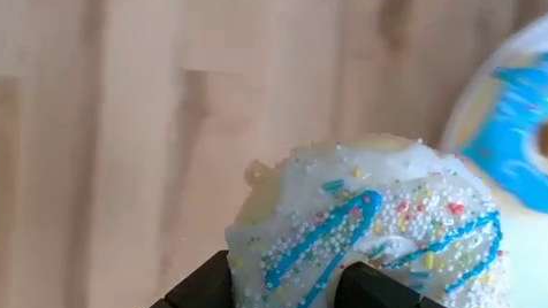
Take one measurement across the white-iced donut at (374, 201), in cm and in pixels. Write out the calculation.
Actual span ≈ 6.6 cm
Edges: (232, 283), (503, 256)
Apparent span = √((503 − 232)² + (283 − 256)²) = 272 px
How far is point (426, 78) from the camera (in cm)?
20.6
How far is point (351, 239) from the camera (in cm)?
8.4
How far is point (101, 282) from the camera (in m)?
0.211
